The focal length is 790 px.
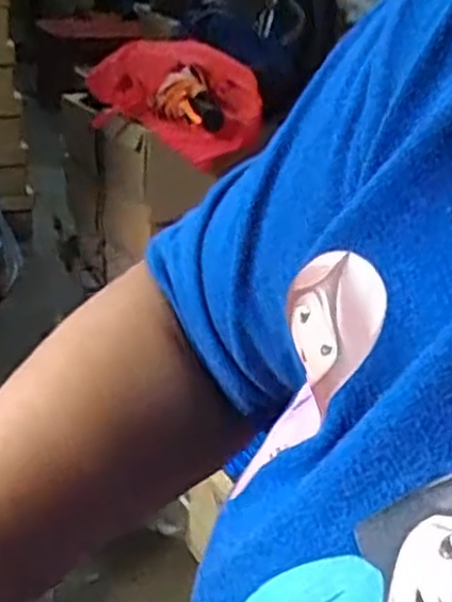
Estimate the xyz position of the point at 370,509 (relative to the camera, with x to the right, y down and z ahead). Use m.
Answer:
(0.032, 0.047, 0.173)

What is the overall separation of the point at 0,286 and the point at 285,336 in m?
1.503

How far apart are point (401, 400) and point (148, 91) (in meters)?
0.987

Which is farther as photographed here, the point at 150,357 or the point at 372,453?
the point at 150,357

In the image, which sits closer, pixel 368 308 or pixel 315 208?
pixel 368 308

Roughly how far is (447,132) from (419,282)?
0.037m

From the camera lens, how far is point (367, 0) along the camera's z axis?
3.673 feet

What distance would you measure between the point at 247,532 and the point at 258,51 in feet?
3.561

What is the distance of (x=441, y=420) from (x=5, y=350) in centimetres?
120.2

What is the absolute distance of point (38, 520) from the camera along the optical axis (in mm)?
290

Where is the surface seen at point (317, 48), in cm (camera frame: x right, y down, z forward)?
(14.0, -39.0, 125.3)

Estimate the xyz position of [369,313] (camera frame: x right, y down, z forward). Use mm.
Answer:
(38, 4, 208)

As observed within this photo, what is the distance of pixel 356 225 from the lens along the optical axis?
216 millimetres

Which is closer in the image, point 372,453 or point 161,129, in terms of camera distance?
point 372,453

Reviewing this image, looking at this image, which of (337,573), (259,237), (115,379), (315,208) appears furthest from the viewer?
(115,379)

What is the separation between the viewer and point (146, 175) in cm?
109.3

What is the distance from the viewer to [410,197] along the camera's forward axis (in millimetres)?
206

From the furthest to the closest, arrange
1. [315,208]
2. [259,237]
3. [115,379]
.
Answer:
[115,379] → [259,237] → [315,208]

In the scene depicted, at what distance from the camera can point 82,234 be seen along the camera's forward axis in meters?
1.545

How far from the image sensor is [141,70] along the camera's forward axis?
42.78 inches

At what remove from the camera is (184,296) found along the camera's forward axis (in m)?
0.323

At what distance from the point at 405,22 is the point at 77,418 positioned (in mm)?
180

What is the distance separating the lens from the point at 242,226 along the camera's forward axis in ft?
0.946
